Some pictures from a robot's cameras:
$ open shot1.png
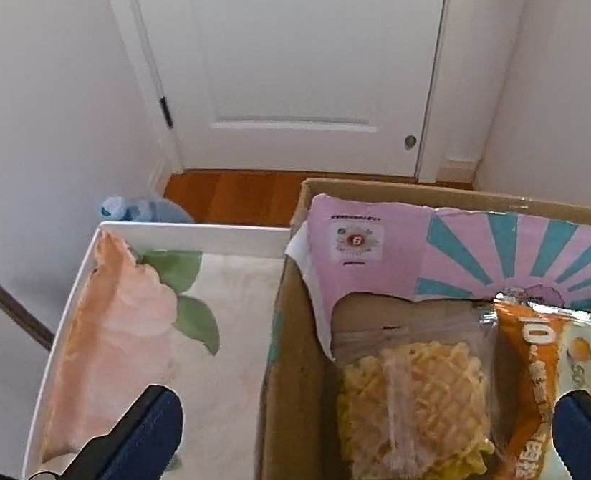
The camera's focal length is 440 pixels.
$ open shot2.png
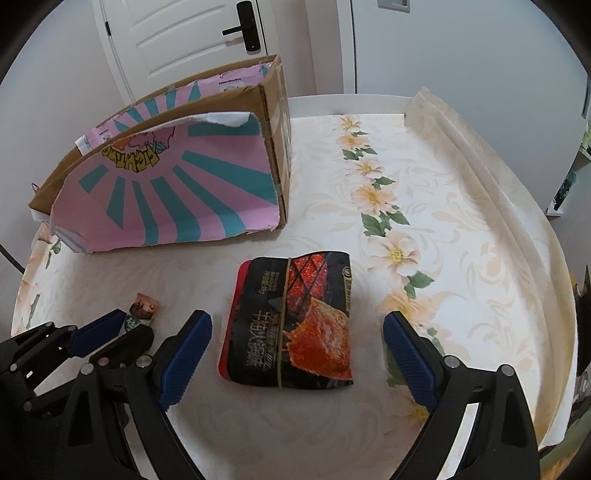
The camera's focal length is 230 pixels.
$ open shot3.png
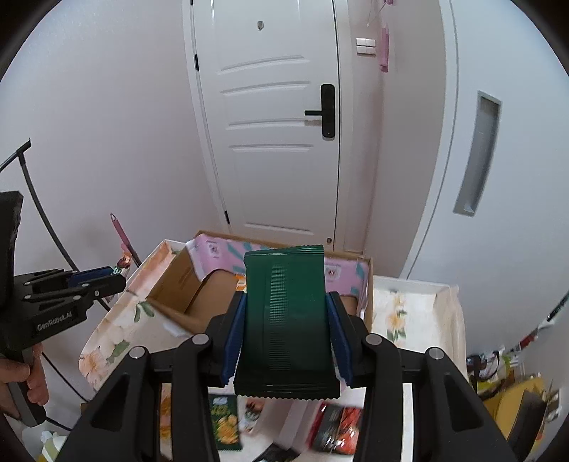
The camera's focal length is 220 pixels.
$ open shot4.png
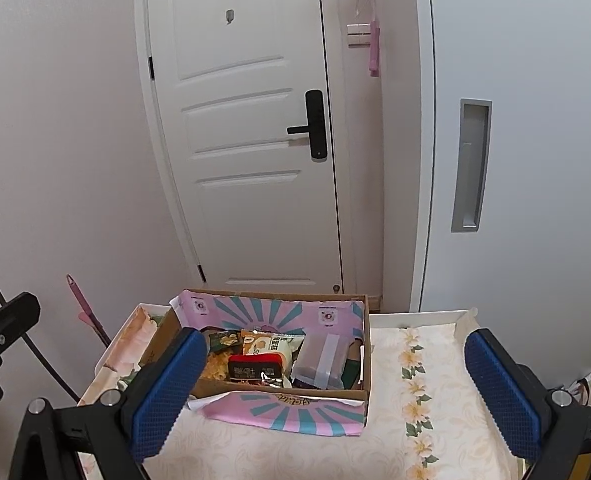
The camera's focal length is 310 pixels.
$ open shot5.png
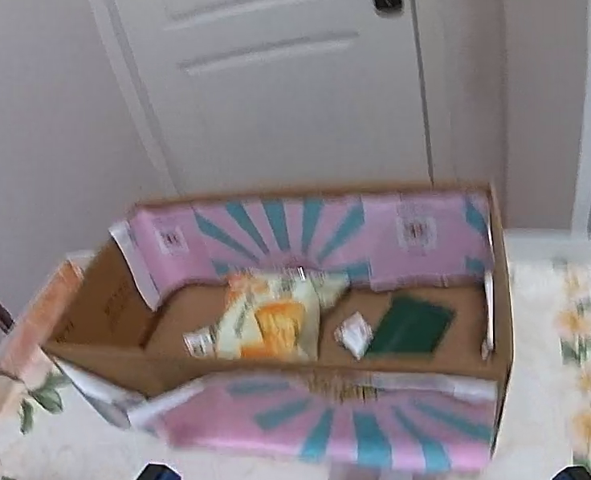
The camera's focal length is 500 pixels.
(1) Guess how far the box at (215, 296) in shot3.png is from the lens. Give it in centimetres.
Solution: That's 39 cm.
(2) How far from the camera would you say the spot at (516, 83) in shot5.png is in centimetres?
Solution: It's roughly 81 cm from the lens.
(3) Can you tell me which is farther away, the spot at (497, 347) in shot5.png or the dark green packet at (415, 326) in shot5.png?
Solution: That's the dark green packet at (415, 326) in shot5.png.
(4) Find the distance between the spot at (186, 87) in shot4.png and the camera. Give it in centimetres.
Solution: Somewhere near 112 cm.
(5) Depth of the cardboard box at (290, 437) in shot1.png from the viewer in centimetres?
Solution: The camera is 16 cm from the cardboard box at (290, 437) in shot1.png.
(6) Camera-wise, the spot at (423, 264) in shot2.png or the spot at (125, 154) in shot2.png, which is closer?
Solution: It looks like the spot at (125, 154) in shot2.png is nearer.
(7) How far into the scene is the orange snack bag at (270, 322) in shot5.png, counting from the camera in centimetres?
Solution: Roughly 35 cm.
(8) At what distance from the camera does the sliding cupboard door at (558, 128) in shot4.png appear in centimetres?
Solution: About 30 cm.
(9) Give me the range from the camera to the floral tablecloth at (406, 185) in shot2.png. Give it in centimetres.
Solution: About 18 cm.
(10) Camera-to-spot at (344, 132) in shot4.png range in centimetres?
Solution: I'd estimate 112 cm.
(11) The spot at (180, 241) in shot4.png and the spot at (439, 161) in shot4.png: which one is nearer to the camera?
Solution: Should be the spot at (439, 161) in shot4.png.
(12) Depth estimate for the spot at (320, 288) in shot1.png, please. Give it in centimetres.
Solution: Looks like 23 cm.
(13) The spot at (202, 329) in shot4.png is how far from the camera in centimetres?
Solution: It's about 54 cm away.
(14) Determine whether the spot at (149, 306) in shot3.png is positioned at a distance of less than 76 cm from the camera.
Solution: yes
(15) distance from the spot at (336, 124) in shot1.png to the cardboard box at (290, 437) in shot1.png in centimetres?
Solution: Estimated: 115 cm.
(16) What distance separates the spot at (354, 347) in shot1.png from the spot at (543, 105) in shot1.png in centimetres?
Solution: Looks like 77 cm.
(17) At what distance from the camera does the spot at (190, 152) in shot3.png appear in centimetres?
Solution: I'd say 110 cm.
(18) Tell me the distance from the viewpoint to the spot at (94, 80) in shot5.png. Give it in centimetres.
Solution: The depth is 122 cm.
